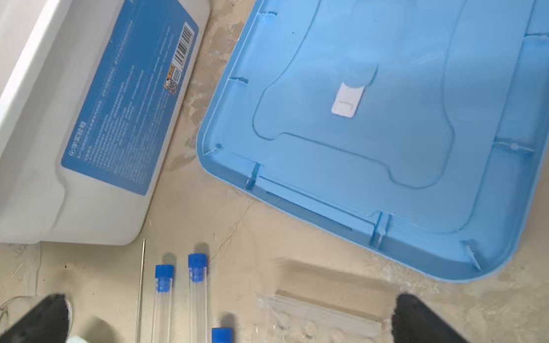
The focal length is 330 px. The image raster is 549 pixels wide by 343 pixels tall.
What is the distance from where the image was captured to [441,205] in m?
0.241

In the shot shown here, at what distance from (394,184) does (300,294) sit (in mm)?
101

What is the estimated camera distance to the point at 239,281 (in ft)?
0.928

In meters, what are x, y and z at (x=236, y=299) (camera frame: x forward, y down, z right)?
(0.279, 0.094, -0.032)

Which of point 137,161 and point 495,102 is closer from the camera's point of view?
point 495,102

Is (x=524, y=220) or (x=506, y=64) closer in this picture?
(x=524, y=220)

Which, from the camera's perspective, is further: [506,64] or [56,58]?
[506,64]

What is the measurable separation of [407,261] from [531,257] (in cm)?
6.6

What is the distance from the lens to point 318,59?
0.301 m

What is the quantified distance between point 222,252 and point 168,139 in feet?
0.400

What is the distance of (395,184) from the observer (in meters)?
0.253

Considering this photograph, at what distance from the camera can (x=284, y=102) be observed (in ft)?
0.994

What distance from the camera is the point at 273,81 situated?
1.026ft

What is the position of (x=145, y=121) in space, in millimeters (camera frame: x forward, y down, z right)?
(301, -44, -122)

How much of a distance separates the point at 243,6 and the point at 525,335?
34.4 centimetres

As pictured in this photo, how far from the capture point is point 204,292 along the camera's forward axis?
0.290 m

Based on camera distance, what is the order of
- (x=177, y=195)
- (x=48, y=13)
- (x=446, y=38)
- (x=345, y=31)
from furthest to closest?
(x=177, y=195) → (x=345, y=31) → (x=446, y=38) → (x=48, y=13)

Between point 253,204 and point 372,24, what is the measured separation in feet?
0.584

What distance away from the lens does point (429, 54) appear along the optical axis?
10.53 inches

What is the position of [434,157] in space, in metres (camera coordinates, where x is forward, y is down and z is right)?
(0.249, -0.011, 0.109)

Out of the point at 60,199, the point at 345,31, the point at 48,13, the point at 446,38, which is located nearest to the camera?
the point at 48,13

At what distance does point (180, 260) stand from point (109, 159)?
107 millimetres

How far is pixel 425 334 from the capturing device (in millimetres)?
91
